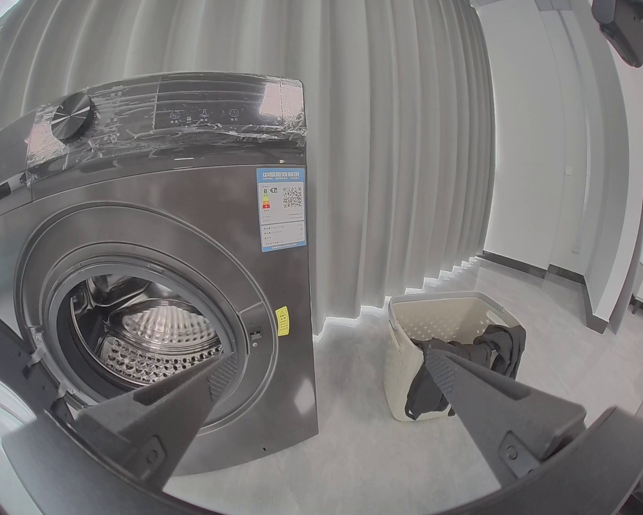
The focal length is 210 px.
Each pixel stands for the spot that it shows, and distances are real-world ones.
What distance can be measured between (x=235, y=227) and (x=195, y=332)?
467mm

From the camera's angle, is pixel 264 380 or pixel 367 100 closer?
pixel 264 380

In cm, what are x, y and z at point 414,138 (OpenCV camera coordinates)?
(48.4, -62.5, 92.1)

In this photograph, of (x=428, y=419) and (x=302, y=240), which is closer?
(x=302, y=240)

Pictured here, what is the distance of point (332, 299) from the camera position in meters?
1.04

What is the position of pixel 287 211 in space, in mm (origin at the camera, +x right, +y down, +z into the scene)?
(-47, -62, 273)

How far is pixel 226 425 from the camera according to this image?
0.34m

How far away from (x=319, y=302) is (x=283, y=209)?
2.297ft

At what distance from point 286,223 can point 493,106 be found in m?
2.52

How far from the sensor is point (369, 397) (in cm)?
64.1

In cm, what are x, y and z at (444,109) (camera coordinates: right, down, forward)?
(79.9, -96.2, 102.1)

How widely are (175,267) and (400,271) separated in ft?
3.80

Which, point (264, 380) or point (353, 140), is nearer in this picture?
point (264, 380)

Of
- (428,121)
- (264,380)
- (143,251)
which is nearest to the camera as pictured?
(143,251)

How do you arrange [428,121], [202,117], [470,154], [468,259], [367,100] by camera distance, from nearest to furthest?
[202,117] < [367,100] < [428,121] < [470,154] < [468,259]

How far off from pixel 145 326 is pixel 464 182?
1931 mm

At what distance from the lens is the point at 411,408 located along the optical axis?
39.4 cm

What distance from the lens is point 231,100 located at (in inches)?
7.66

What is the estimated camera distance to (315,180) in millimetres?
710

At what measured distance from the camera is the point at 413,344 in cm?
42.8

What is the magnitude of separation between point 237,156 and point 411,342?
19.45 inches

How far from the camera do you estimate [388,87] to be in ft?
2.48

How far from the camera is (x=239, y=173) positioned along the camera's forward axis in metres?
0.23
